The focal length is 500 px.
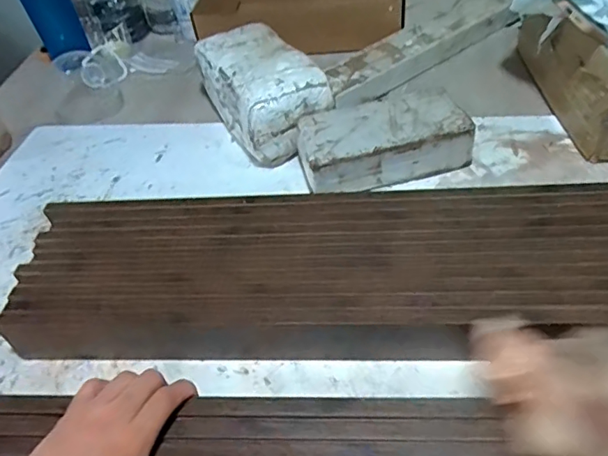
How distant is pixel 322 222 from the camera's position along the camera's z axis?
0.519 metres

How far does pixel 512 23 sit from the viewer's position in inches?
35.76

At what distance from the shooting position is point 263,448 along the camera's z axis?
0.359 meters

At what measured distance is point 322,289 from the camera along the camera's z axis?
0.456 meters

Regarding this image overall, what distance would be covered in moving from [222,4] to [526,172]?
0.737 metres

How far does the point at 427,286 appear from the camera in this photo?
0.448 meters

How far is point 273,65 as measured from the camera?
0.666 m

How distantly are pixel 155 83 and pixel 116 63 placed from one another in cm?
8.1

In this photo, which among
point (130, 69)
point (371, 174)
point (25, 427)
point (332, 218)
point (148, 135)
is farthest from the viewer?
point (130, 69)

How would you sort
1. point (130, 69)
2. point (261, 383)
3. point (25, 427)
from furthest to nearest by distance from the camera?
point (130, 69), point (261, 383), point (25, 427)

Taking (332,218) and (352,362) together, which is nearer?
(352,362)

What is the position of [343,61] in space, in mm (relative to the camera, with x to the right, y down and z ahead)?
(64, -269, 813)

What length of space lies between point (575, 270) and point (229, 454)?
13.02 inches

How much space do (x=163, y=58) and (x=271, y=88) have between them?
1.650 feet

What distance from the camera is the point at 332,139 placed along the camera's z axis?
0.624m

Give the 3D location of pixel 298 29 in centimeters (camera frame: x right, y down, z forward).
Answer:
(-1.2, -40.8, 103.8)

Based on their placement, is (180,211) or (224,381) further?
(180,211)

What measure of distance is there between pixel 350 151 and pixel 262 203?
0.125 metres

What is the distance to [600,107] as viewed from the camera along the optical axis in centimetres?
59.6

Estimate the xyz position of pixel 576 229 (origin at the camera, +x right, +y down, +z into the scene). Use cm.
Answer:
(25.7, 0.1, 47.6)

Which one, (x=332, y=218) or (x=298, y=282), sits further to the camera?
(x=332, y=218)

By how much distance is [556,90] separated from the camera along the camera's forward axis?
0.701 meters

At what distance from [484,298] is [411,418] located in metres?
0.132
